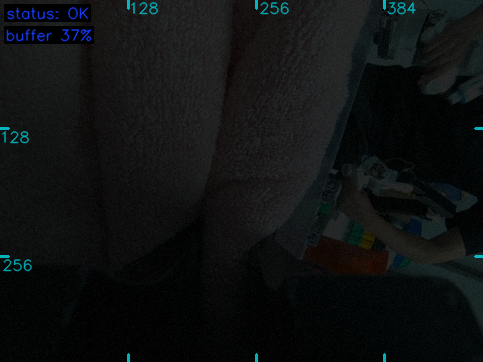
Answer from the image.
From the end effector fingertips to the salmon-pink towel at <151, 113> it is 3.2 inches.
